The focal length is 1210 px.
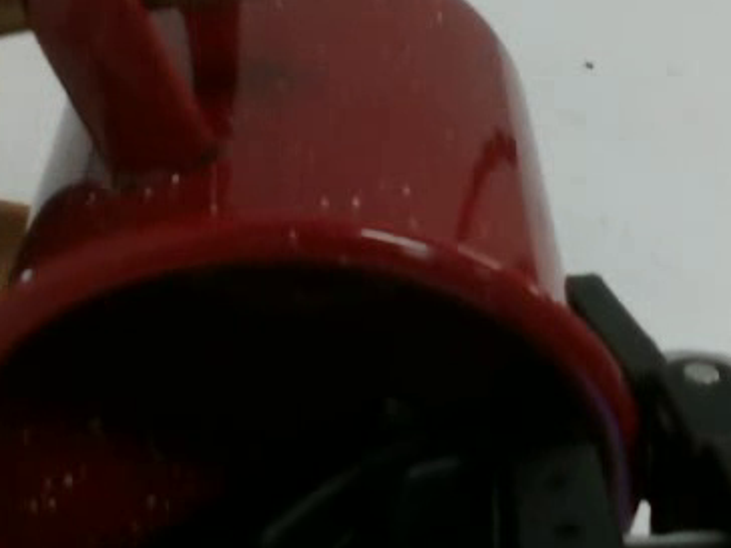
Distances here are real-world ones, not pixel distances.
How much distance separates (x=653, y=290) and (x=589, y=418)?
206 millimetres

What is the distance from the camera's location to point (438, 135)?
0.154 meters

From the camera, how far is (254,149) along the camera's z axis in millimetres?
142

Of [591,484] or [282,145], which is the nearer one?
[591,484]

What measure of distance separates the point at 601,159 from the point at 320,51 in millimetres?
222

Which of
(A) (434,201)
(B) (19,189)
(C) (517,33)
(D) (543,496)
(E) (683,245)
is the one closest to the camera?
(D) (543,496)

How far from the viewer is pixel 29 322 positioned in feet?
0.440

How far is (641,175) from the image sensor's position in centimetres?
37.5

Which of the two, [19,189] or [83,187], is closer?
[83,187]

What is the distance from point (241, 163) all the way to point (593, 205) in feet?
0.778

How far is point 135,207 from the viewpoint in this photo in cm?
13.3

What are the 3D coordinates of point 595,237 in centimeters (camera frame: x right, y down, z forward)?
(6.7, -1.1, 35.3)

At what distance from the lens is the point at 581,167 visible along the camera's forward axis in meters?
0.371

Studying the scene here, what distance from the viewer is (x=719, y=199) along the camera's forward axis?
1.232 feet

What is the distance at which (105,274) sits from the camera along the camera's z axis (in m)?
0.130

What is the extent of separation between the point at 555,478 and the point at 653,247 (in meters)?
0.245

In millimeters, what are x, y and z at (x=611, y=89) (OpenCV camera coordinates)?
(81, -61, 399)

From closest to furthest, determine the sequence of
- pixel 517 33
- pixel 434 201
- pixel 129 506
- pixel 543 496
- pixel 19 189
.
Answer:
pixel 543 496
pixel 434 201
pixel 129 506
pixel 19 189
pixel 517 33

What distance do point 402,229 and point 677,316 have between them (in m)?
0.225

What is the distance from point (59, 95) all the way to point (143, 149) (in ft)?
0.703

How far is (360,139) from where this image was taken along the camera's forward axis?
147 mm

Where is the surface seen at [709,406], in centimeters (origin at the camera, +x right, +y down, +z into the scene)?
(3.9, 1.5, 14.1)

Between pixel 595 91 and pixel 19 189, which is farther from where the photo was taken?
pixel 595 91
